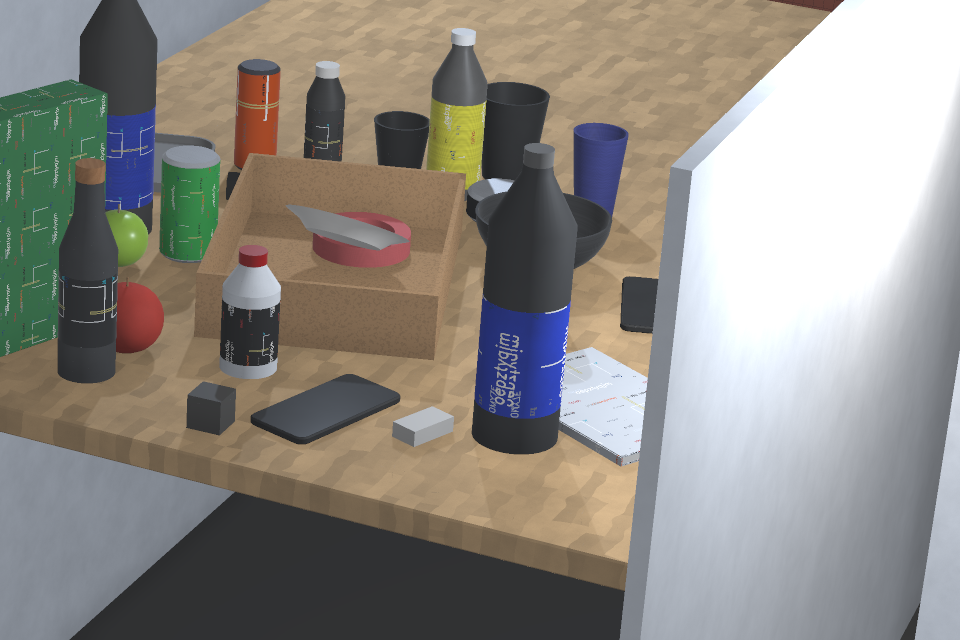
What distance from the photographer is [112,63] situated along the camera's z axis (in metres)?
3.136

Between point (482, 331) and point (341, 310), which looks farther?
point (341, 310)

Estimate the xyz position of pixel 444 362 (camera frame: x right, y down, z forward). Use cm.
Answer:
(-3.8, 4.6, 298.0)

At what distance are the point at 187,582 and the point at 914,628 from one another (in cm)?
108.8

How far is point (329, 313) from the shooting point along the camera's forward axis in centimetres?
297.1

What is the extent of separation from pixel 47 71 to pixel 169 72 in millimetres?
291

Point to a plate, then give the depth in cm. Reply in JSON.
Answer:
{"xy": [345, 229], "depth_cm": 310.2}

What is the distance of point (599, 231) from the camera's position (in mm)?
3266

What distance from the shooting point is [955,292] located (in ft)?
12.866

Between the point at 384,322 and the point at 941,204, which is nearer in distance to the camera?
the point at 384,322

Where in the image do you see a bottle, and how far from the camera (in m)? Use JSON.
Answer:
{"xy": [325, 114], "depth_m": 3.463}

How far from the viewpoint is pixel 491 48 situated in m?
3.997

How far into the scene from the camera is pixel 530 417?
2.774 m

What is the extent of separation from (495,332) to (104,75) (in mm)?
659

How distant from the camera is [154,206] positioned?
3335mm

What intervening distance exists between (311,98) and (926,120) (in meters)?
0.762

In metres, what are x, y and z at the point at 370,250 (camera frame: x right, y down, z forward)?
(-0.126, -0.080, 3.192)

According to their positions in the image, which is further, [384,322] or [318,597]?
[318,597]

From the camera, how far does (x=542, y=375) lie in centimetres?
275.9
